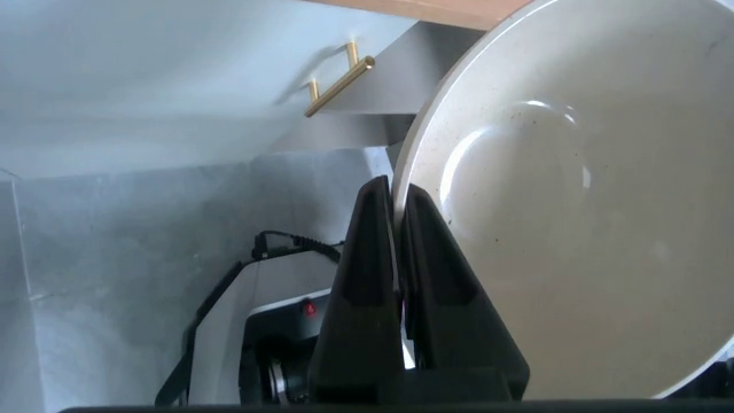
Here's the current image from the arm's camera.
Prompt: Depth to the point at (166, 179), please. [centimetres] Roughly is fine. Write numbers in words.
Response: eighty centimetres

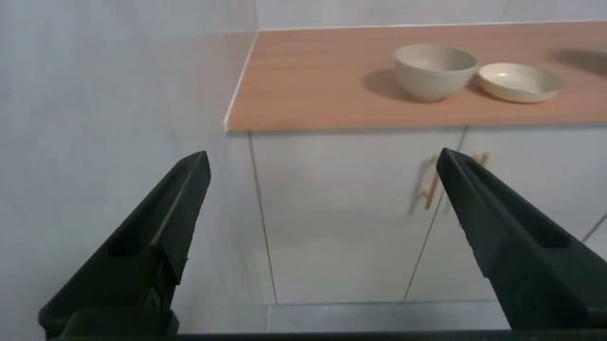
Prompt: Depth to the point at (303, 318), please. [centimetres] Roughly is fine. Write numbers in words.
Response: ninety-seven centimetres

